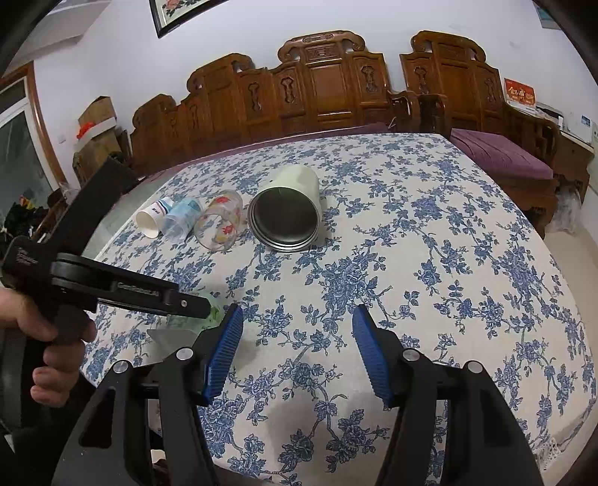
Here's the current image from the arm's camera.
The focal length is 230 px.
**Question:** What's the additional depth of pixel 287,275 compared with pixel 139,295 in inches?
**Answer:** 6.3

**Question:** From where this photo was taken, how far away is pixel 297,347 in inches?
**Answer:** 7.9

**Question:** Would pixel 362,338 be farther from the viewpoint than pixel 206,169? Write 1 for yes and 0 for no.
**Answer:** 0

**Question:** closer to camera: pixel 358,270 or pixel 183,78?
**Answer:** pixel 358,270

